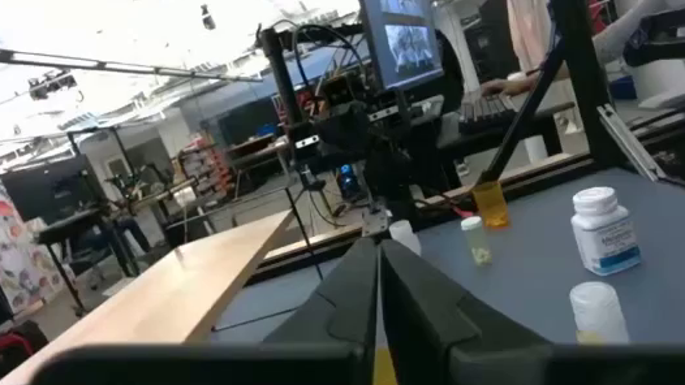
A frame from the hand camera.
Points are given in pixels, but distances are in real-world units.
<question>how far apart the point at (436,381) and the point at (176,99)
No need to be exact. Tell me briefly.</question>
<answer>approx 4.4 meters</answer>
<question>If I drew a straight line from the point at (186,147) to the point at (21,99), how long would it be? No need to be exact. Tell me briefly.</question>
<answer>Straight line: 1.5 meters.</answer>
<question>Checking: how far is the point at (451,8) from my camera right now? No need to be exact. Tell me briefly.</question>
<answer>I'd say 3.7 meters.</answer>
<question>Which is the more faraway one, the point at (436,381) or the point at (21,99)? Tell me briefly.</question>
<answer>The point at (21,99) lies farther out.</answer>
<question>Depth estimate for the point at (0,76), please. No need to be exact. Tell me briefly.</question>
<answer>Somewhere near 3.7 meters.</answer>
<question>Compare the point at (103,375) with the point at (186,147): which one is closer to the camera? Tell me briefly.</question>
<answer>The point at (103,375) is closer.</answer>
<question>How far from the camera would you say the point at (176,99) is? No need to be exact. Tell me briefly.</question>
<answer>It's about 4.0 meters away.</answer>
